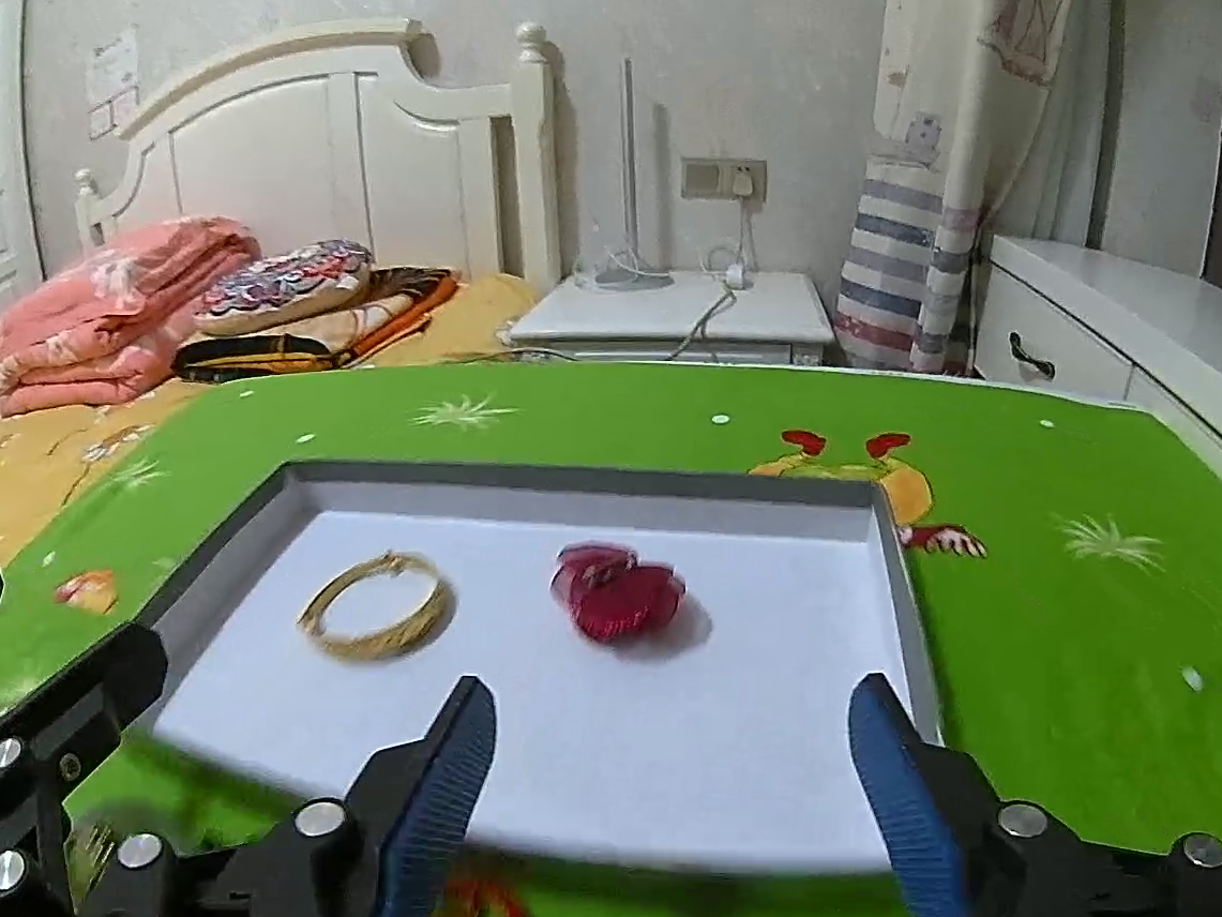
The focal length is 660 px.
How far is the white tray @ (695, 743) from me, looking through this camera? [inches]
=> 8 in
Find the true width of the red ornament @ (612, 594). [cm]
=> 5 cm
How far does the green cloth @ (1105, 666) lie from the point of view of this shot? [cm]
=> 22 cm
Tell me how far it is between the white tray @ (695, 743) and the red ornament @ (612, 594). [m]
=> 0.06 m
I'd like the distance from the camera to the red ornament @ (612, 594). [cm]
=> 23 cm
